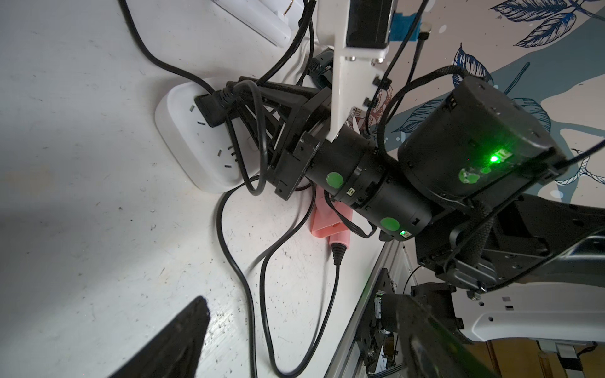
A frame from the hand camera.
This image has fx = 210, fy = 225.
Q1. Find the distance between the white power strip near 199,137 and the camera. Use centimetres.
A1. 18.4

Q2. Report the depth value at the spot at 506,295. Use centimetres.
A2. 29.2

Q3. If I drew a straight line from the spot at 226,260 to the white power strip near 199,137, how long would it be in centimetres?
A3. 11.3

